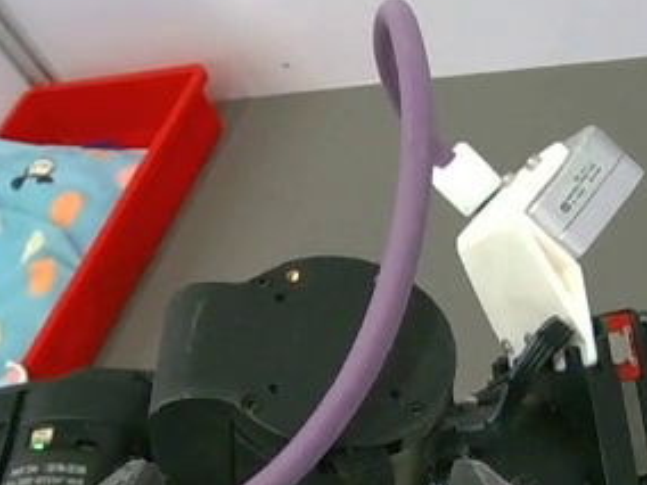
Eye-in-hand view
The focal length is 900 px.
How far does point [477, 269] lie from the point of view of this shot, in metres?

0.312 metres

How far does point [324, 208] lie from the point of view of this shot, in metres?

0.877 metres

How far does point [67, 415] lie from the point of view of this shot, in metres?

0.268 metres

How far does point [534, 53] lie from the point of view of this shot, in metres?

0.881 metres

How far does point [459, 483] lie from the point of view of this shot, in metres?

0.136 metres

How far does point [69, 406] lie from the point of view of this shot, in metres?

0.270 metres

